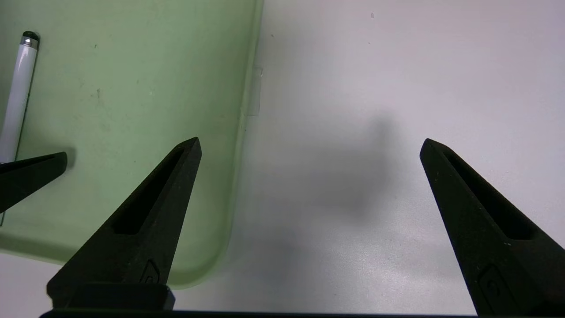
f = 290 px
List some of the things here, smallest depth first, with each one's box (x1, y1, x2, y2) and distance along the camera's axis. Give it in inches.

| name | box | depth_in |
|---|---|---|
| green plastic tray | [0, 0, 262, 288] | 7.6 |
| white pen | [0, 31, 39, 163] | 7.7 |

